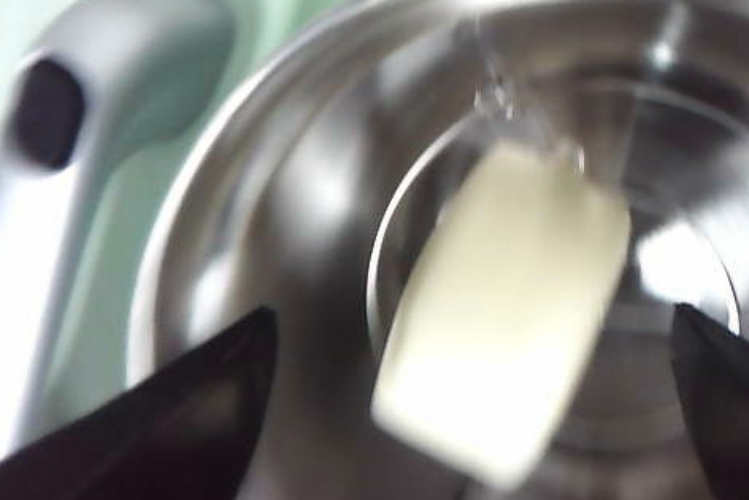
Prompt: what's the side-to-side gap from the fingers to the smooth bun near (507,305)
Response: 0.5 cm to the right

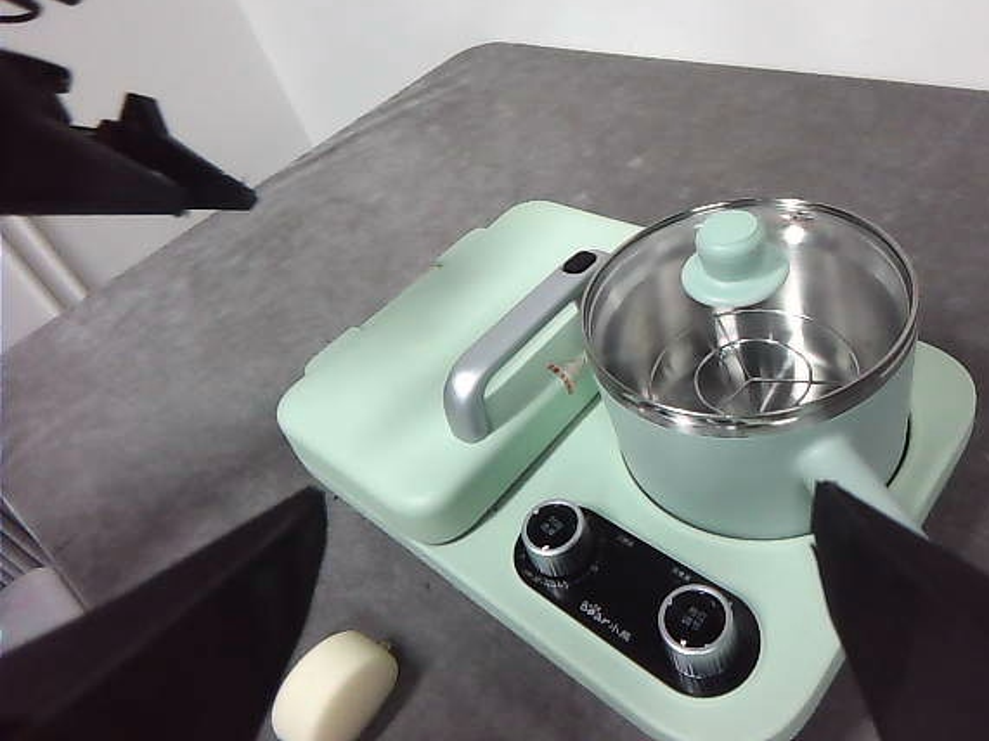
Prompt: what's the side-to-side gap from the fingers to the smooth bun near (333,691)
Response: 11.7 cm to the left

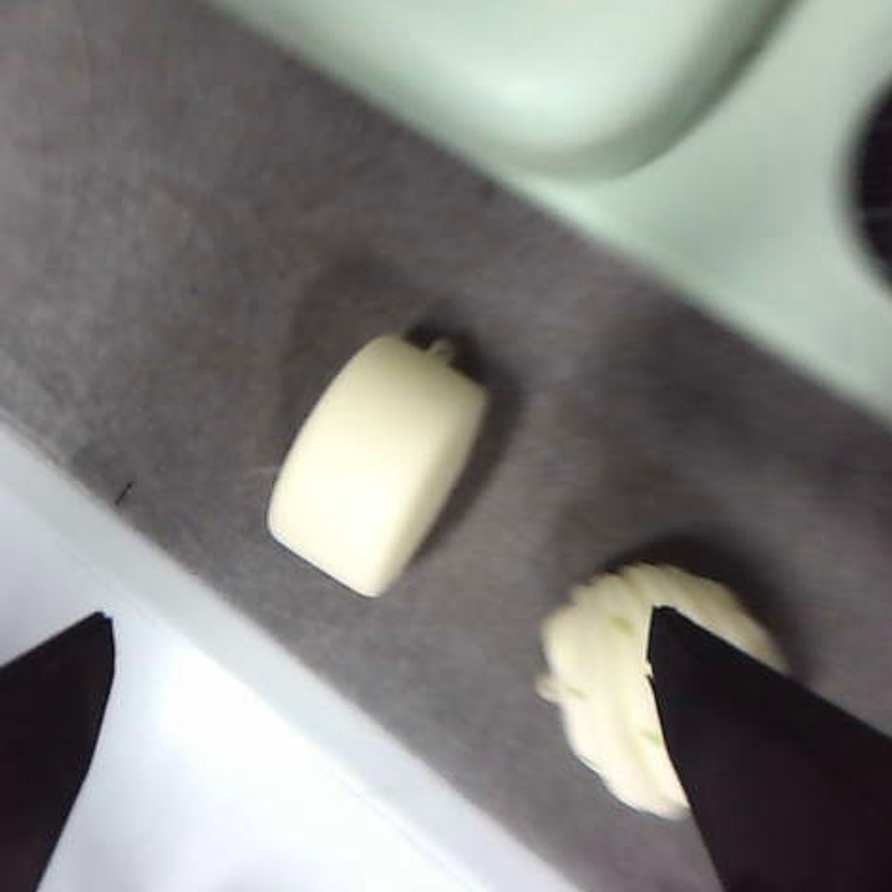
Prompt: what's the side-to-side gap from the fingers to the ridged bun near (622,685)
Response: 5.5 cm to the right

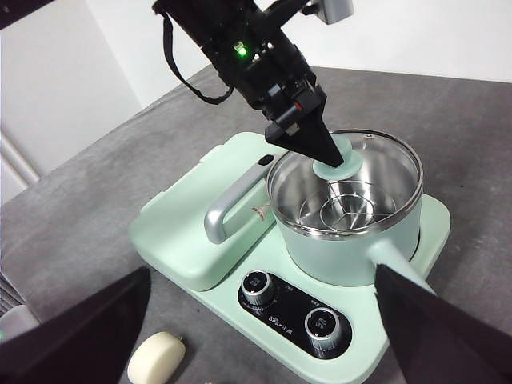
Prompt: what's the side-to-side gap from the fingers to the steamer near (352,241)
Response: 8.1 cm to the right

